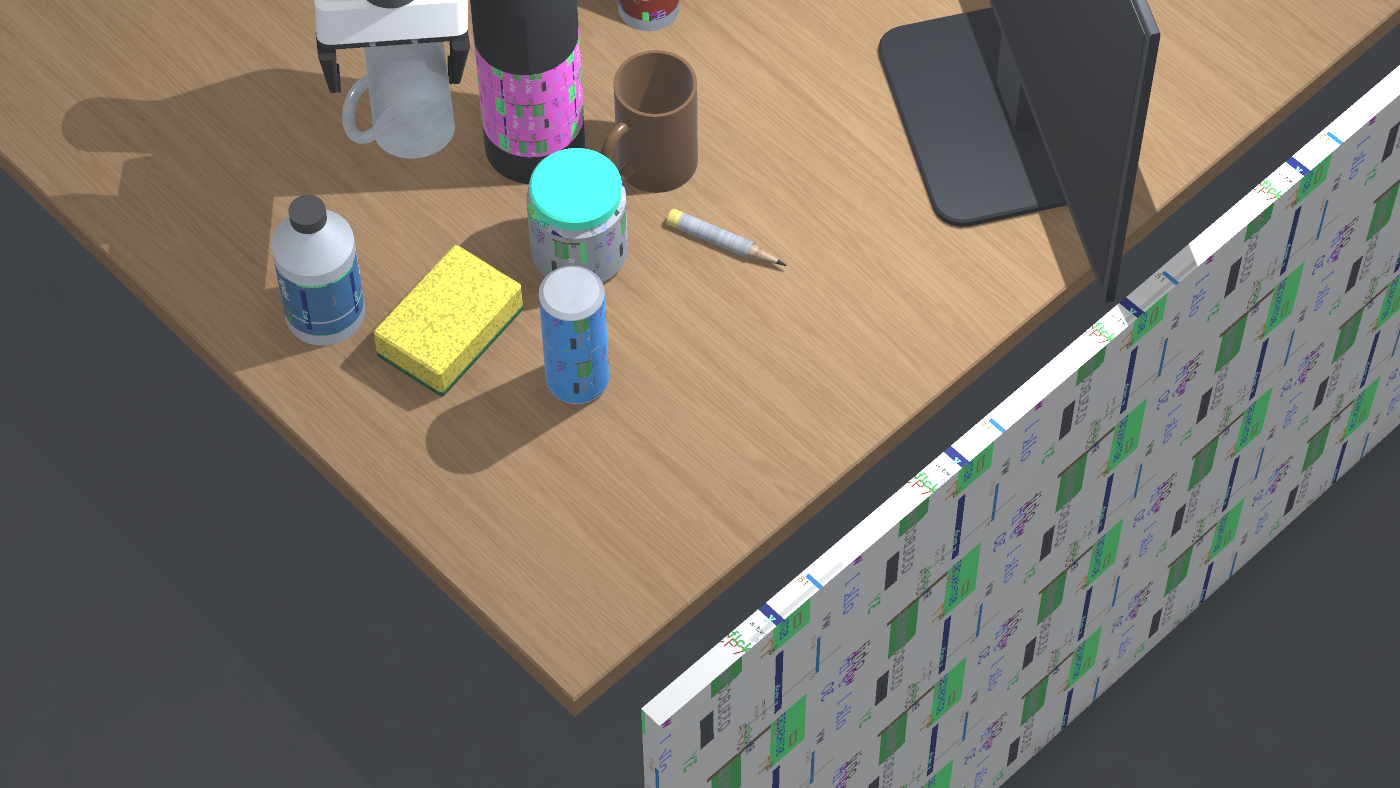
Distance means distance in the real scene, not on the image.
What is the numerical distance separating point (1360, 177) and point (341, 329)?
87.4 centimetres

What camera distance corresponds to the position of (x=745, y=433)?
111.32 inches

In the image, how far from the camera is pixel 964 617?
2.898 meters

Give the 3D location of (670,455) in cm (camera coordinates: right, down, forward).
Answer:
(-2.4, 5.1, 281.7)

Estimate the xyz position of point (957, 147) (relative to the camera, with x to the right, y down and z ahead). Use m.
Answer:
(0.224, -0.214, 2.969)

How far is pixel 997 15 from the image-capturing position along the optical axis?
291.0 cm

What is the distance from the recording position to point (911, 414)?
2.836 meters

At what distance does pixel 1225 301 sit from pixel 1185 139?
191 millimetres

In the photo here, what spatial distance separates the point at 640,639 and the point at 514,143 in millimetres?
465

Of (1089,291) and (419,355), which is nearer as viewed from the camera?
(419,355)

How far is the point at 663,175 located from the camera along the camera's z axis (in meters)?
2.937

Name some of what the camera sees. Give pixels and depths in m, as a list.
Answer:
- marker (719,236): 2.916 m
- sponge (448,320): 2.845 m

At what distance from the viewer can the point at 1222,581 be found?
342.7 cm

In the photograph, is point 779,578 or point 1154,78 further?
point 779,578

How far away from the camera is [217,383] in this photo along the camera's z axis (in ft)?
11.710

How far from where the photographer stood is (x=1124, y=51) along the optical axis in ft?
8.337

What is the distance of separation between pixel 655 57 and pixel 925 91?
0.255m

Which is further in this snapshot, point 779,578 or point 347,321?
point 779,578
